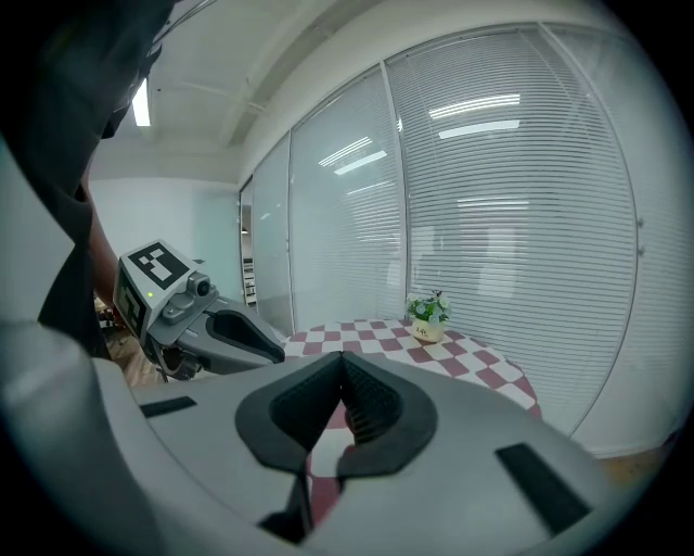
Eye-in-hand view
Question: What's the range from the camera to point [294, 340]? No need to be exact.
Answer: About 615 mm

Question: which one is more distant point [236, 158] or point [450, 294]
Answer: Point [236, 158]

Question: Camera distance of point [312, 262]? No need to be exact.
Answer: About 1297 mm

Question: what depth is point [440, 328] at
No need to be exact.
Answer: About 543 mm

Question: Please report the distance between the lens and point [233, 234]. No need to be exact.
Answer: About 2947 mm

